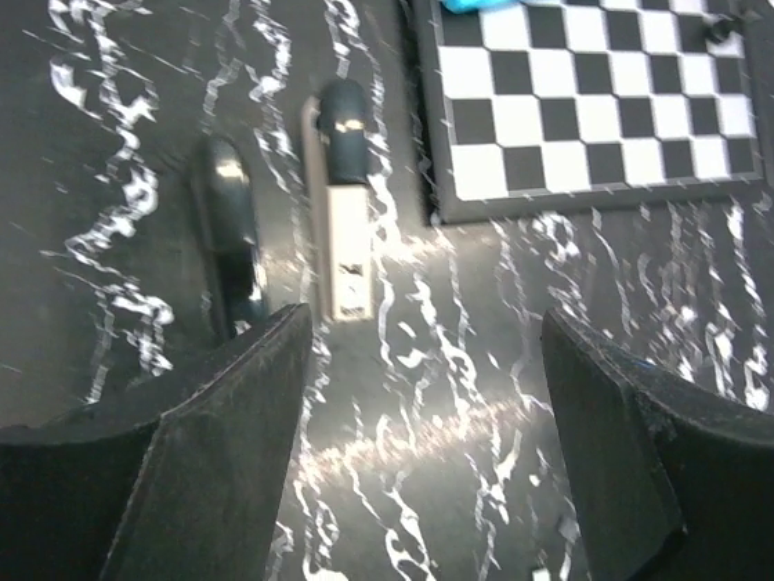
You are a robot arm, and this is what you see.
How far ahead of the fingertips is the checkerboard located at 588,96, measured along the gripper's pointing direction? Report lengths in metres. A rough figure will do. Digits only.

0.28

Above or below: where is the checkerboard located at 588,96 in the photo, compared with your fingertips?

above

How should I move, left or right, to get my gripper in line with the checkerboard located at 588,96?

right

